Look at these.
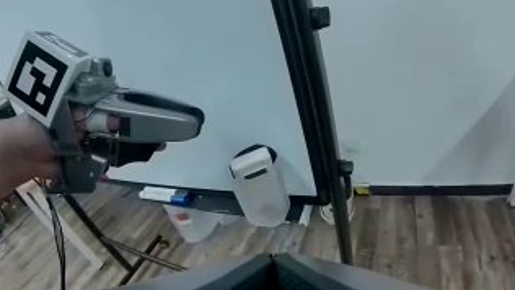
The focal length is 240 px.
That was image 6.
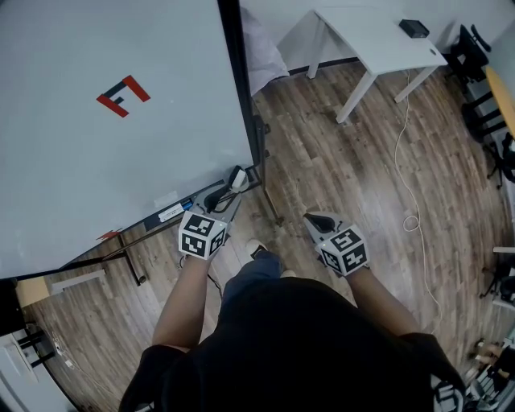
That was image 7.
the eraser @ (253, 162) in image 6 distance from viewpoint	32.1 cm
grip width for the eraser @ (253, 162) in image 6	6.7 cm
